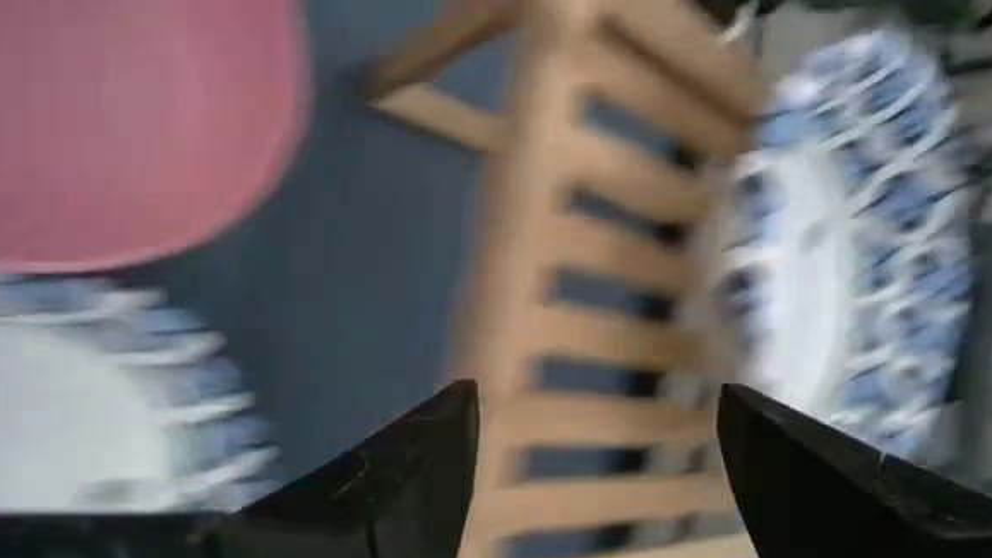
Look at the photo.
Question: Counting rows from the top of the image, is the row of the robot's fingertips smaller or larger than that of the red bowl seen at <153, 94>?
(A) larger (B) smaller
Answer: (A)

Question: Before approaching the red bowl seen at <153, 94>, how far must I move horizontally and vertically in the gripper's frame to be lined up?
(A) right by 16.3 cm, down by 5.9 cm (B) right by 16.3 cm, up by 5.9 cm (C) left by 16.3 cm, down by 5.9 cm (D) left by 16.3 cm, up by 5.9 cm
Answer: (D)

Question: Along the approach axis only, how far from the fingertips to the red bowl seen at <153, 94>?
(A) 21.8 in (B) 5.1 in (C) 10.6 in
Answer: (B)

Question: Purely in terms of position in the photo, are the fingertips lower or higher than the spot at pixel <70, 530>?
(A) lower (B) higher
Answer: (B)

